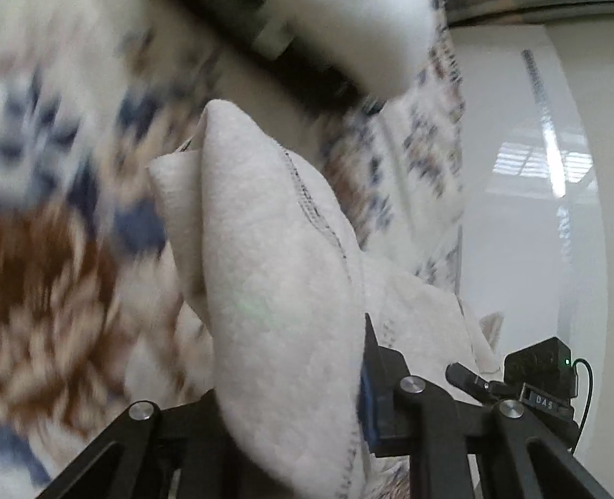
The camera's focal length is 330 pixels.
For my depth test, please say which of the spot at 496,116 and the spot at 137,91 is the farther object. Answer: The spot at 496,116.
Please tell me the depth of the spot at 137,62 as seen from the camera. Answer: Around 224 millimetres.
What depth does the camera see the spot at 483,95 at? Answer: Around 1083 millimetres.
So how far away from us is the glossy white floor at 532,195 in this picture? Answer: Around 916 millimetres.
